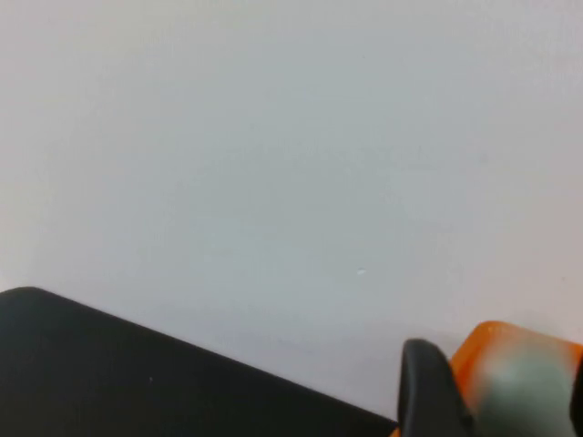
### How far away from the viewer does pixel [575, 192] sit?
The depth is 23.2 centimeters.

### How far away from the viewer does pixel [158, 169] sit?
The depth is 33.7 centimeters.

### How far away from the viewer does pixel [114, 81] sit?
The depth is 32.9 centimeters.

